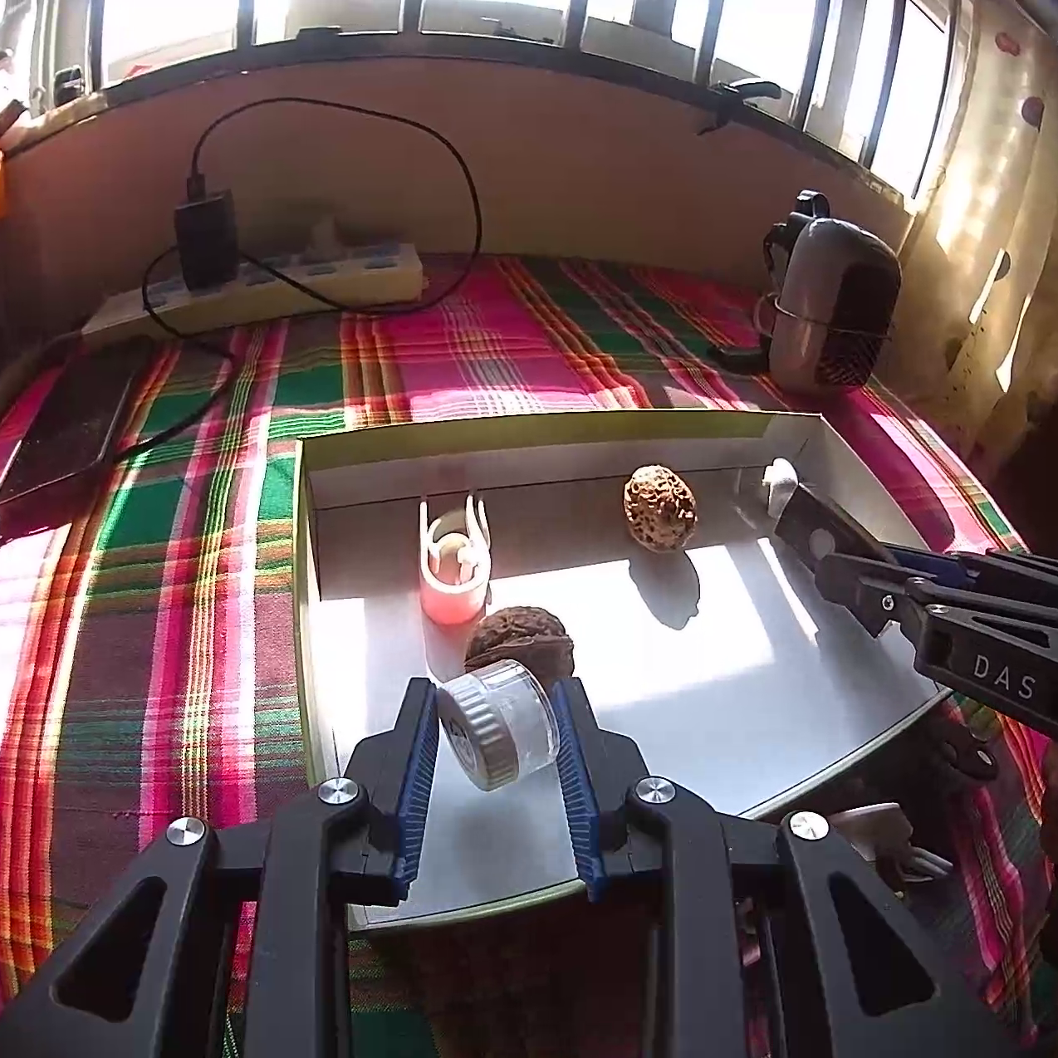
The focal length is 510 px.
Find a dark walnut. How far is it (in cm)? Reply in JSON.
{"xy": [526, 635], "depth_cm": 13.5}
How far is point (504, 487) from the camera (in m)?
0.201
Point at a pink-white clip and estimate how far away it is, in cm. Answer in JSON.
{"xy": [453, 545], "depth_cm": 16.0}
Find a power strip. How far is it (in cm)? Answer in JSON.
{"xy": [389, 271], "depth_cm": 30.2}
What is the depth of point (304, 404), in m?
0.231
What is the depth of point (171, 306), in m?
0.267
